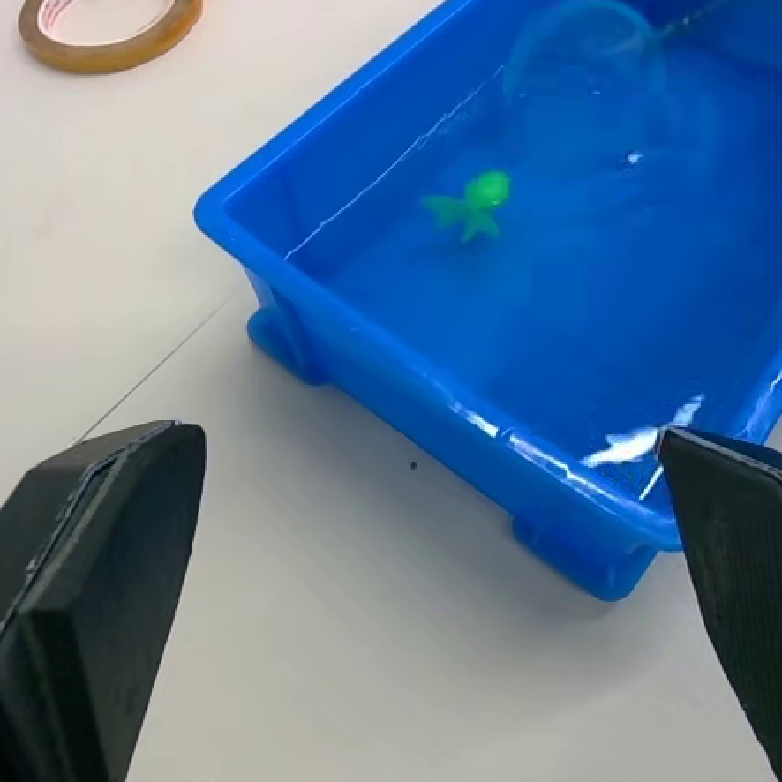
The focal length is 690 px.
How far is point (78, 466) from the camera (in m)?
0.071
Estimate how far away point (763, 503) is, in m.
0.072
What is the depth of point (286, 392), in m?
0.265
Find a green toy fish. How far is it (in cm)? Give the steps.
Pixel: (491, 187)
Edge pixels: (439, 225), (507, 197)
Size in the image = sqrt((507 - 439)**2 + (225 - 197)**2) = 74 px
Real size ~ 3.0 cm
Depth = focal length * real size / size in the image = 690 * 3.0 / 74 = 28.0 cm
